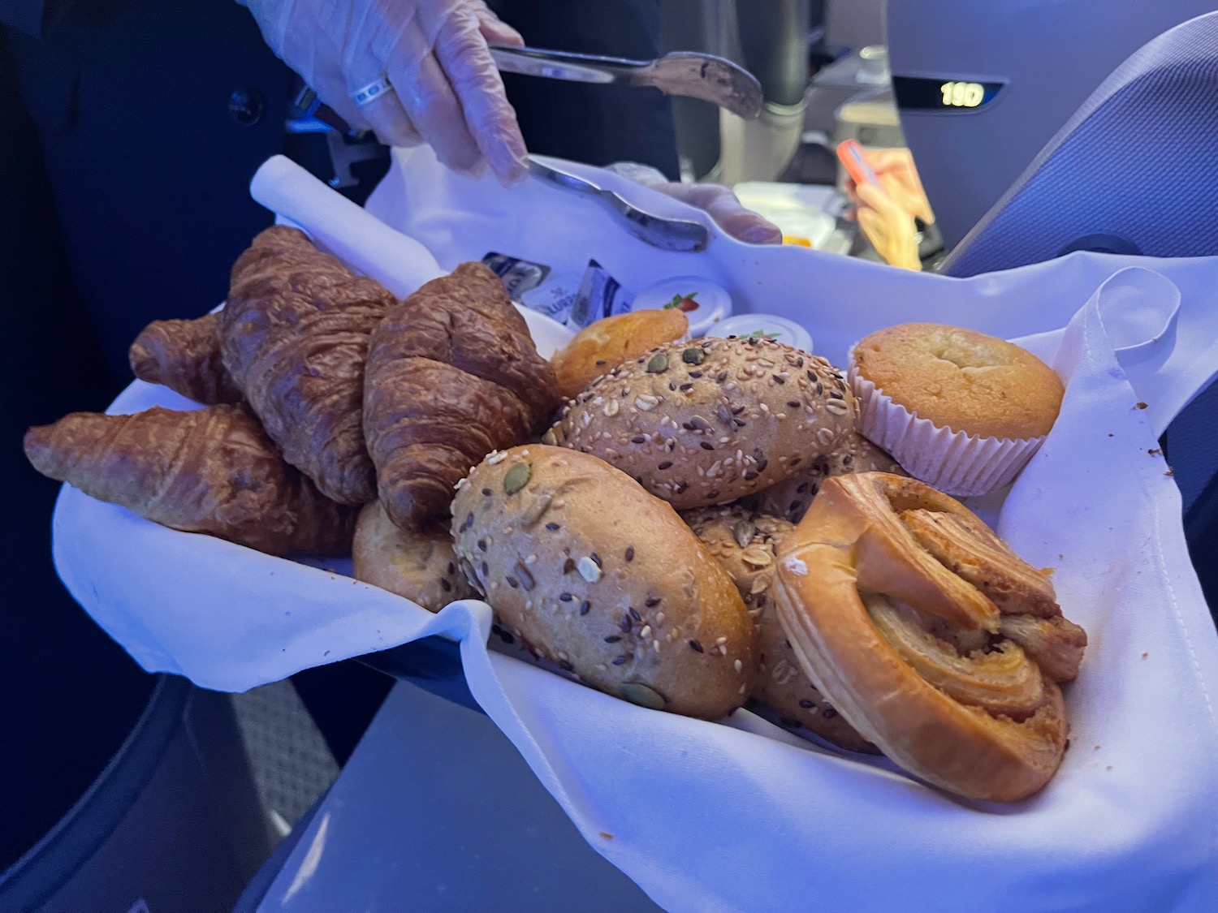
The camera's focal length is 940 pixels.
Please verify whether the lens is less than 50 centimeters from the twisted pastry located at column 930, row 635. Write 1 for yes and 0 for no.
1
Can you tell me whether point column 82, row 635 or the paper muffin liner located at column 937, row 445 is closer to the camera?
Of the two, point column 82, row 635 and the paper muffin liner located at column 937, row 445, the one nearest the camera is the paper muffin liner located at column 937, row 445.
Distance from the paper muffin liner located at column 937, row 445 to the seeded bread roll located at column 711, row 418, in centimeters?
The seeded bread roll located at column 711, row 418 and the paper muffin liner located at column 937, row 445 are 9.0 centimeters apart.
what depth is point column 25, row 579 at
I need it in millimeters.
Seen from the camera, point column 25, row 579 lies at a depth of 430 millimeters.
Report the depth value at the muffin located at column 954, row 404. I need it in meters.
The distance between the lens and the muffin located at column 954, row 404 is 0.338 meters.
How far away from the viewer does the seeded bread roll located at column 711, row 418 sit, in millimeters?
Along the camera's viewing axis, the seeded bread roll located at column 711, row 418 is 309 millimeters out.
